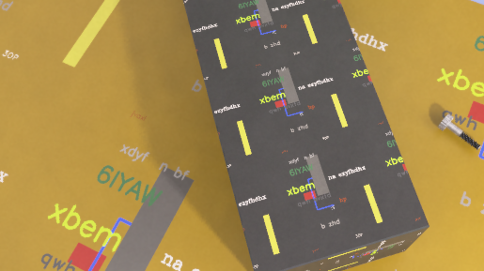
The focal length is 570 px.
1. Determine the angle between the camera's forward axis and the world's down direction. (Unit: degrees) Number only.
21
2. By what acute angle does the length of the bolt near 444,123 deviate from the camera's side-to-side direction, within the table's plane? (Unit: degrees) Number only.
45
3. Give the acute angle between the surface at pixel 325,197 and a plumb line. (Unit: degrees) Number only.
90
